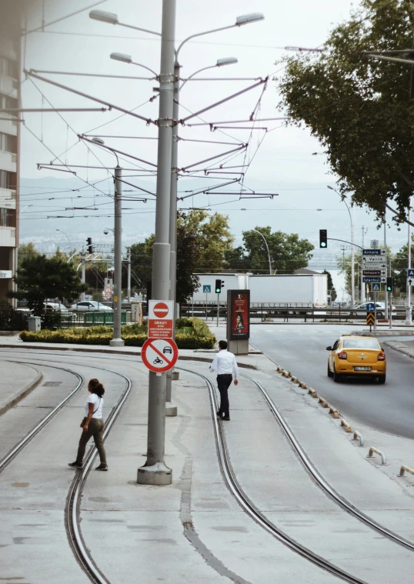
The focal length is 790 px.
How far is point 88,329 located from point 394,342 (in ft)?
56.5

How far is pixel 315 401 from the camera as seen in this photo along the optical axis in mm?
21531

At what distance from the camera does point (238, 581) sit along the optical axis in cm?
695

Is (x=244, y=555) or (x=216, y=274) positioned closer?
(x=244, y=555)

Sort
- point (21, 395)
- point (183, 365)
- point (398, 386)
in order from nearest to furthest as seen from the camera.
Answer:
point (21, 395)
point (398, 386)
point (183, 365)

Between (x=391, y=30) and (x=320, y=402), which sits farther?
(x=391, y=30)

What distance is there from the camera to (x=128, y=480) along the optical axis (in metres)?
11.8

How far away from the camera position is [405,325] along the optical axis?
6406 cm

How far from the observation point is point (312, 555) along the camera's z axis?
25.9 feet

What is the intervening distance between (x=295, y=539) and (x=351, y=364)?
57.2 feet

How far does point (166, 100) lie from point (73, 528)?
21.3 ft

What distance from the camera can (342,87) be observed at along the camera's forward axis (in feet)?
123

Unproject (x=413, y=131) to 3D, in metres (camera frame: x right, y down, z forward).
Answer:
(8.81, -6.82, 33.75)

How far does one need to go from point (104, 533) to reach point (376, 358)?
18.3 meters

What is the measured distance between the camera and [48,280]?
149 feet

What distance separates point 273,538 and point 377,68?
3138cm

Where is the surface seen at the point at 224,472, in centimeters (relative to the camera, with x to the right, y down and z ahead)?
(28, 290, 1277)

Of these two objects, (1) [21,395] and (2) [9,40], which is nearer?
(2) [9,40]

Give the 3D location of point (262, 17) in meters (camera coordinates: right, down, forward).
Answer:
(0.96, -4.78, 13.77)

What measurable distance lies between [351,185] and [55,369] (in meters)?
17.9

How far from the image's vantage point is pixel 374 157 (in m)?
37.5

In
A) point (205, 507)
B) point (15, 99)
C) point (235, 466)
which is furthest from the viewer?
point (235, 466)

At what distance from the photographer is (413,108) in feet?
112
